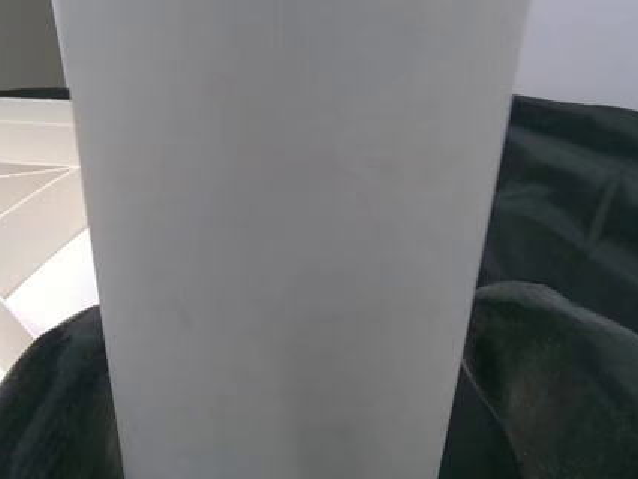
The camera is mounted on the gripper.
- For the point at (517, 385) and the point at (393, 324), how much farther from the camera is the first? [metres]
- 0.022 m
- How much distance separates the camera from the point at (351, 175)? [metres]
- 0.053 m
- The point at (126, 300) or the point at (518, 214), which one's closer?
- The point at (126, 300)
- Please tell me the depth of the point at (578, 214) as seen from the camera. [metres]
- 0.340 m
